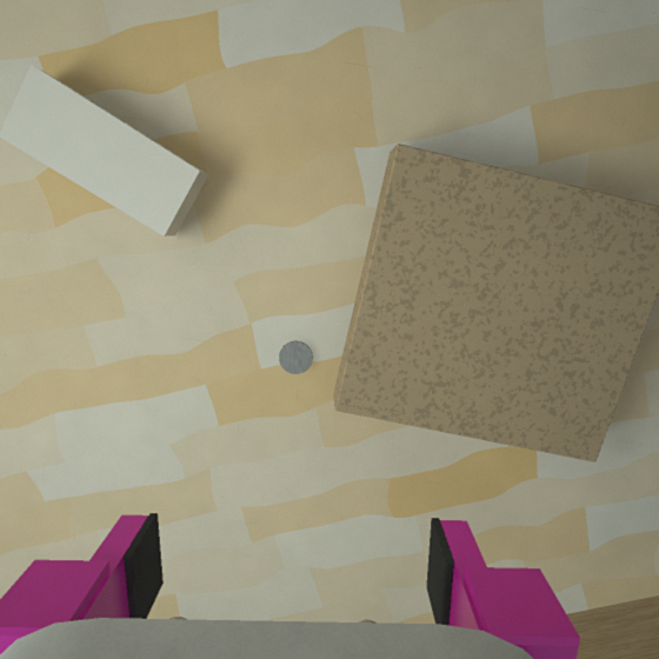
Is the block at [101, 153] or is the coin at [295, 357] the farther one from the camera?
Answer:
The coin.
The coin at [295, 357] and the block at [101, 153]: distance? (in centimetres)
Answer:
19 cm.
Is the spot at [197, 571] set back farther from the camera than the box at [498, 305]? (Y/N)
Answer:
Y.
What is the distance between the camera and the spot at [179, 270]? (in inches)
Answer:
14 in.
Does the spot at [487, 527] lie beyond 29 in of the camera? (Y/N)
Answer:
N.
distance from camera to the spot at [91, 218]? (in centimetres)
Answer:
33 cm.
